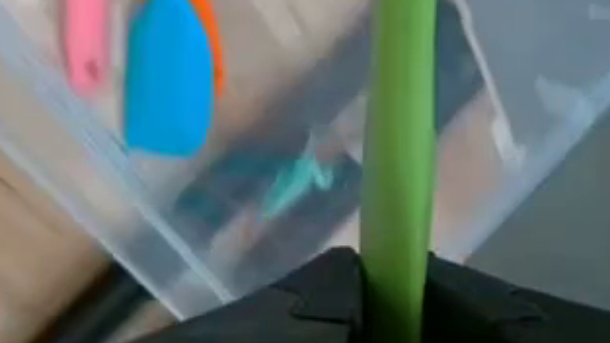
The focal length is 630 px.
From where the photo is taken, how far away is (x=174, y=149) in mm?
273

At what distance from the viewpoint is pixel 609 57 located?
0.696 feet

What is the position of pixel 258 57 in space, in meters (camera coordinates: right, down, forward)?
(-0.022, -0.055, 0.308)

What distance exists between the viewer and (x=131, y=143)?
0.899 ft

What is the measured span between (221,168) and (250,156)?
0.053 feet

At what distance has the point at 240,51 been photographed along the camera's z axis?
30.2 cm

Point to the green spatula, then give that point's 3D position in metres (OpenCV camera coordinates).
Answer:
(408, 73), at (0.013, -0.012, 0.080)

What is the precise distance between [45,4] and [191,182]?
0.338ft

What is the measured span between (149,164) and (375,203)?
0.735ft

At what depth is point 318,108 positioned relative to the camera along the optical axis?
0.336 metres

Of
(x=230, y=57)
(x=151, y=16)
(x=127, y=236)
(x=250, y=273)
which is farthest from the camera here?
(x=250, y=273)

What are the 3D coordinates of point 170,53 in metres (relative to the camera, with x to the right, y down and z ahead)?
(-0.055, -0.048, 0.263)

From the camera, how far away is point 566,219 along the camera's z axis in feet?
7.177

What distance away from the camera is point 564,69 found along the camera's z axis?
0.706 ft

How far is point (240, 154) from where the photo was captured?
318 millimetres

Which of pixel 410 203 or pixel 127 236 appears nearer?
pixel 410 203

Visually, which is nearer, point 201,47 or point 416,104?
point 416,104

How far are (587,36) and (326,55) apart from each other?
146 millimetres
